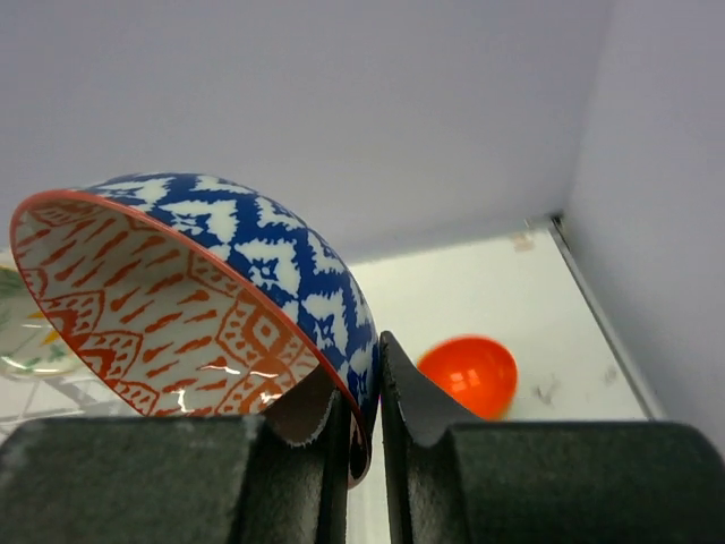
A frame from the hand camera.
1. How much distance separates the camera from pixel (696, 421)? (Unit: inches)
18.5 in
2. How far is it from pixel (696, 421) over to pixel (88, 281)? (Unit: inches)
22.3 in
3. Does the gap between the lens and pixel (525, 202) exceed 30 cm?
yes
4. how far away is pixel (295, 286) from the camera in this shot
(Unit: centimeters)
9.4 cm
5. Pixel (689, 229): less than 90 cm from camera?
yes
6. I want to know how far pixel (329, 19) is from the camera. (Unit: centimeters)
45.8 cm
